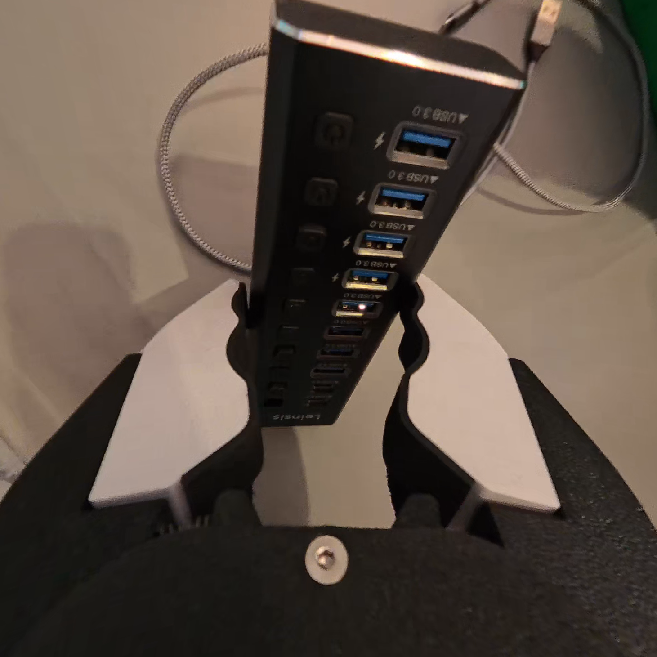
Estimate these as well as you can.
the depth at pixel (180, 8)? 166 mm
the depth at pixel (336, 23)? 61 mm
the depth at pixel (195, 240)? 178 mm
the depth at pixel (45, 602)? 51 mm
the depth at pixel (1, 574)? 53 mm
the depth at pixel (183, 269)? 182 mm
